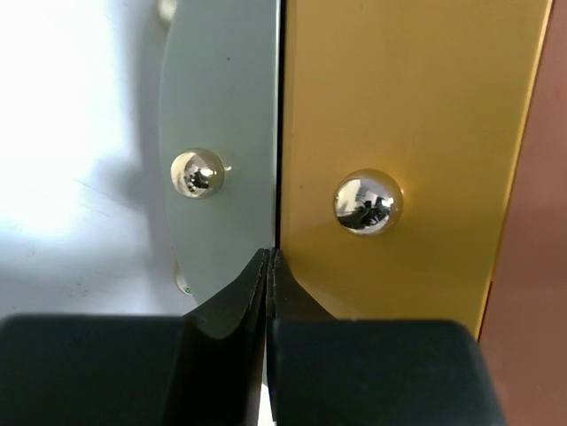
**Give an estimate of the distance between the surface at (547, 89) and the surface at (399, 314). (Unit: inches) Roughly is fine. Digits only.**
3

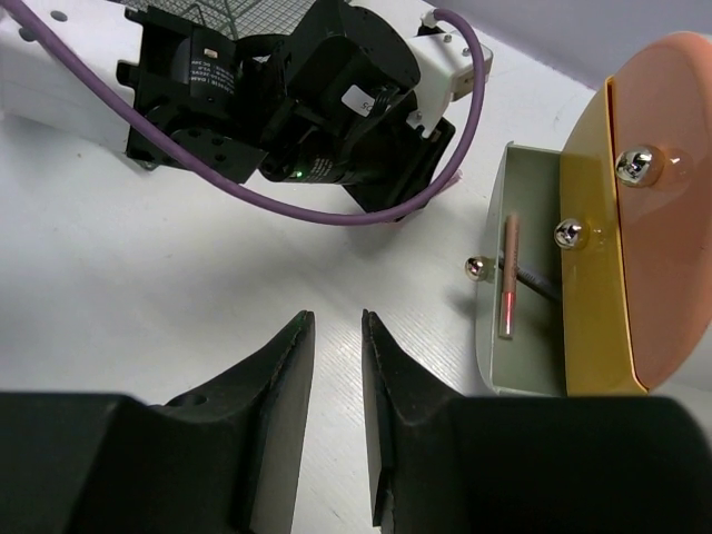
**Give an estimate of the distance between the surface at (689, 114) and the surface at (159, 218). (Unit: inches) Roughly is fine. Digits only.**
18

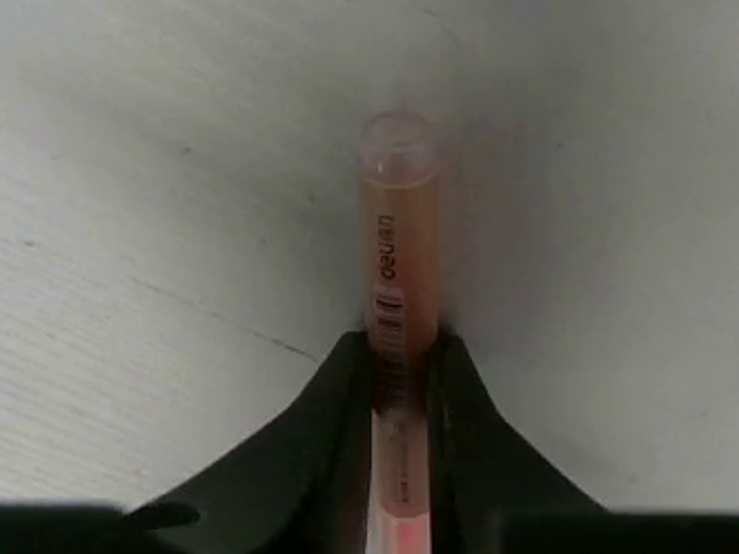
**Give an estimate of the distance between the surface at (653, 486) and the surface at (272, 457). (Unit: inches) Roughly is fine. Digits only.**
4

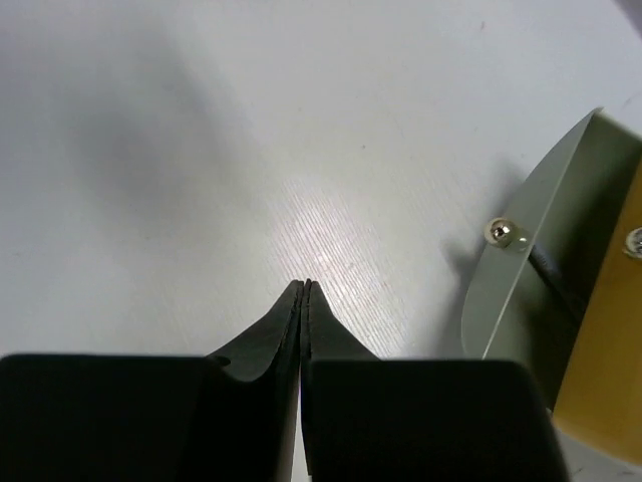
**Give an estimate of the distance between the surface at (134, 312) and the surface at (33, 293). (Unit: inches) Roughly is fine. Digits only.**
3

